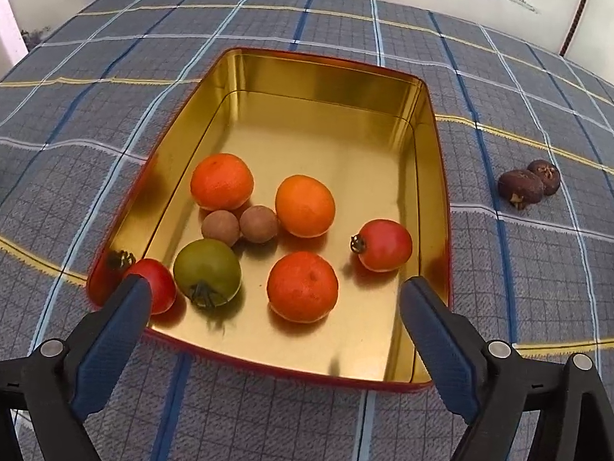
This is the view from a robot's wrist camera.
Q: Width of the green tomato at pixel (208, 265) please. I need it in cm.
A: I'd estimate 3.5 cm.
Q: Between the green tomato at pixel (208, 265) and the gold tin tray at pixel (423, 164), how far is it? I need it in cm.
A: roughly 17.0 cm
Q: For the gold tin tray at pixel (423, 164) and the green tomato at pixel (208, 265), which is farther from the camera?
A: My answer is the gold tin tray.
